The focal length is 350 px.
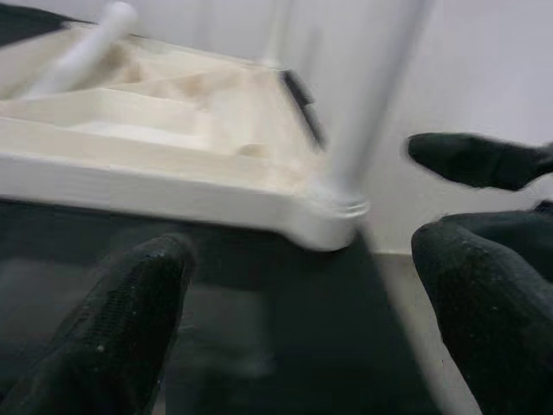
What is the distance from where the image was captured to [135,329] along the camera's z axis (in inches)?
2.59

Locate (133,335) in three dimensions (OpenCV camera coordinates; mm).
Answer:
(-26, 24, 65)

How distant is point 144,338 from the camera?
0.069 m

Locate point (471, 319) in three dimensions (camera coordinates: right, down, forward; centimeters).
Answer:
(4.0, 2.3, 7.1)

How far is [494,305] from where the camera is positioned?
66 millimetres

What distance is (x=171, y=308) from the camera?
81 millimetres

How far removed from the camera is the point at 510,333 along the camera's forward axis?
62 millimetres

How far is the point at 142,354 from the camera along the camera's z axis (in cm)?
6.8

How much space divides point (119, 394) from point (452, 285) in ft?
0.230

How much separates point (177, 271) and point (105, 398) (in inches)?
1.17

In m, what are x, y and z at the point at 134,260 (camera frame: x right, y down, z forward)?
(-0.031, 0.011, 0.077)

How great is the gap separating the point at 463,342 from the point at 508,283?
0.016 metres

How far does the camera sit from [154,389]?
7.5 cm

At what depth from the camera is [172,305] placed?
8.1cm

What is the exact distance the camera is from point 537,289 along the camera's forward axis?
6.2 centimetres
